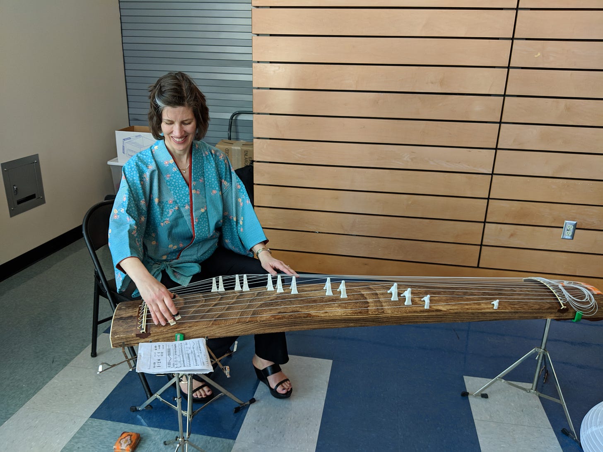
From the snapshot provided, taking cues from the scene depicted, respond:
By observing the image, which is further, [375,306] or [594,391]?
[594,391]

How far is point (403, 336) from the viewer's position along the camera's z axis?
2.31 metres

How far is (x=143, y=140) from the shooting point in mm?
3605

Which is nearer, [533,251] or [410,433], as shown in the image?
[410,433]

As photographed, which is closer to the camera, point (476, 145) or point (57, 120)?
point (476, 145)

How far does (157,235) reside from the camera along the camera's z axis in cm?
173

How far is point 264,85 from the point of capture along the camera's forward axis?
8.63 ft

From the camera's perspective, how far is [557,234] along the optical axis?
8.70 feet

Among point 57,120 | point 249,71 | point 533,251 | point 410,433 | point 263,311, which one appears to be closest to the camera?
point 263,311

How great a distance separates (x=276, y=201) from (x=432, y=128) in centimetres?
100

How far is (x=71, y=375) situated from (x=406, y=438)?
137 centimetres

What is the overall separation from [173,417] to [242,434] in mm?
271

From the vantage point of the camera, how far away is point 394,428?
169 centimetres

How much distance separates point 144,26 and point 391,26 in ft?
7.77

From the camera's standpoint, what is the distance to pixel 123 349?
1.38 m

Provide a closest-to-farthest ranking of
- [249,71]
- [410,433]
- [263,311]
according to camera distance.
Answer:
1. [263,311]
2. [410,433]
3. [249,71]

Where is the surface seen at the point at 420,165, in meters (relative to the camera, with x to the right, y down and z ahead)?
(0.68, -0.35, 2.63)

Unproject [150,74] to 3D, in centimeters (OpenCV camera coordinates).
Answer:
(-130, -130, 399)

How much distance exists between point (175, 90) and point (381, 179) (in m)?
1.42

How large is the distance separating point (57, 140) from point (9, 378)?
1.88m

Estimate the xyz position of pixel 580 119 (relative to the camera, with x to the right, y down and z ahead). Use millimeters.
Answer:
(1463, -561, 2428)

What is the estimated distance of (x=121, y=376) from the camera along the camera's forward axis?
6.33 feet

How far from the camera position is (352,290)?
154 centimetres
